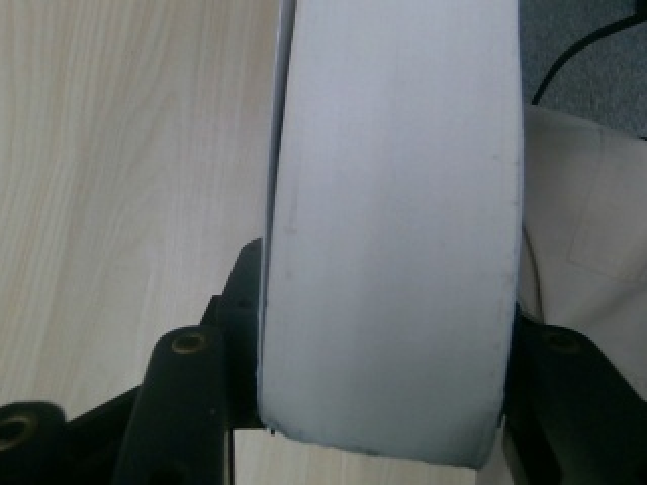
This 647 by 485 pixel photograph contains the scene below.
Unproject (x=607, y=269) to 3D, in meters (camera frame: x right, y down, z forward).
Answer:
(0.239, 0.023, 0.377)

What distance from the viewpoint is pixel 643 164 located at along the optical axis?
39.8 cm

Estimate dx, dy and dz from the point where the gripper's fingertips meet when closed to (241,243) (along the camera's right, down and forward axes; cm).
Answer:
(-6.2, -0.7, 18.5)

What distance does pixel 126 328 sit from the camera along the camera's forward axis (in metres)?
0.285

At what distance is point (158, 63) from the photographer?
1.036 ft

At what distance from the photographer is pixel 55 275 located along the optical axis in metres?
0.287

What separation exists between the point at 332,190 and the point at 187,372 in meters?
0.036

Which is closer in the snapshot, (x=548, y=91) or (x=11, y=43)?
(x=11, y=43)

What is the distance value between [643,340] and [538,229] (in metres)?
0.116

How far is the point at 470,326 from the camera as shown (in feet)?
0.224

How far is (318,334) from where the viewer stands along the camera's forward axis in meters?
0.071

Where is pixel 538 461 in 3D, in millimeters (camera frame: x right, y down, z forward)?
(31, 31, 63)

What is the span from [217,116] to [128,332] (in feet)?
0.531

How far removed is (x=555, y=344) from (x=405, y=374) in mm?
26

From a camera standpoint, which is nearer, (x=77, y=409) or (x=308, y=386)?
(x=308, y=386)

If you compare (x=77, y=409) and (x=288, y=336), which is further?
(x=77, y=409)

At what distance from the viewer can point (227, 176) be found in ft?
1.004

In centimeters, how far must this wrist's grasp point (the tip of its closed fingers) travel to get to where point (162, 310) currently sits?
21.1

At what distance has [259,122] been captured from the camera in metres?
0.314

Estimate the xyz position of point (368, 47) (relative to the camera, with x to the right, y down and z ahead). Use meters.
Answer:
(0.007, -0.032, 0.073)

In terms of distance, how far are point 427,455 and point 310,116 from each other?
0.058 meters

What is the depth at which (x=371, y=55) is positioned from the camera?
0.237ft

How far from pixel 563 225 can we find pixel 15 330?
43.0 cm

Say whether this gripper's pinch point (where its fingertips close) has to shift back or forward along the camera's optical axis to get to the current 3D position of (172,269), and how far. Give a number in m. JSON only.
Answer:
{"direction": "forward", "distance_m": 0.179}

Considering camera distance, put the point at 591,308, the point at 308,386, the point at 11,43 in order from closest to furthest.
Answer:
the point at 308,386
the point at 11,43
the point at 591,308

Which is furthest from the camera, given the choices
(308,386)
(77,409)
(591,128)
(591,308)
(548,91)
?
(548,91)

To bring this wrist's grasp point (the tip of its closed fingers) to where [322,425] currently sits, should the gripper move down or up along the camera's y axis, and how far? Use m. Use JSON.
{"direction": "down", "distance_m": 0.022}
